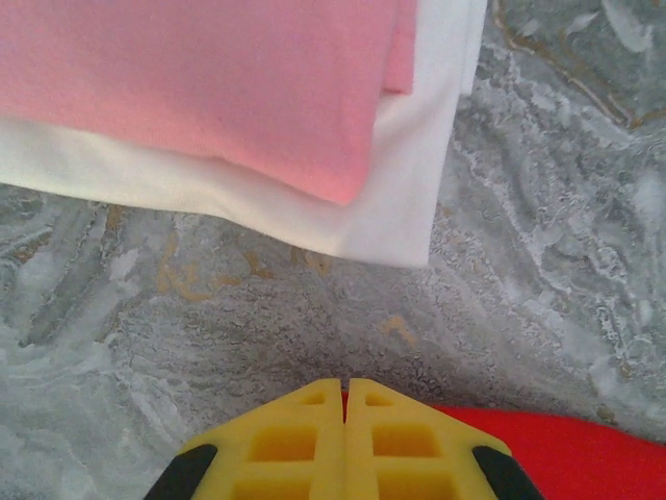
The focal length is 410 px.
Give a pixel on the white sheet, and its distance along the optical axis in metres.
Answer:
(401, 198), 0.134 metres

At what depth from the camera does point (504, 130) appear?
0.15m

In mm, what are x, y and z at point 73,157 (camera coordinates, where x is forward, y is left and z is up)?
(113, 74, 26)

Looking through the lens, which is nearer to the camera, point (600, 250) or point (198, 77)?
point (198, 77)

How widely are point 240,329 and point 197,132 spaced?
0.221ft

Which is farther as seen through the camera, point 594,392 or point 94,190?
point 594,392

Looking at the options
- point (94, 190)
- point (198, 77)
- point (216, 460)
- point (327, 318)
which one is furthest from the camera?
point (327, 318)

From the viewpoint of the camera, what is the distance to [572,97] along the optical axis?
15.8 cm

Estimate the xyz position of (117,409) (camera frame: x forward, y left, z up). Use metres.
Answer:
(0.132, 0.072, -0.052)

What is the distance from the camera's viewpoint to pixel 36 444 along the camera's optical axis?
128mm

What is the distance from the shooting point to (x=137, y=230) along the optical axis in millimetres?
132

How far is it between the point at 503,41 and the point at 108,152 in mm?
142

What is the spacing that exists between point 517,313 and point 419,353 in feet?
0.14

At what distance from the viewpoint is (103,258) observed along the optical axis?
0.427 ft

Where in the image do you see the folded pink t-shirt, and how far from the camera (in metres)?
(208, 73), 0.100 metres

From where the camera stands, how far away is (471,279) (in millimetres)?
153

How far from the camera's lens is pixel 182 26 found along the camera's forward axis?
0.10 meters

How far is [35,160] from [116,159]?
0.02 meters

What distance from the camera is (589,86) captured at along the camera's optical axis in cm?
15.9
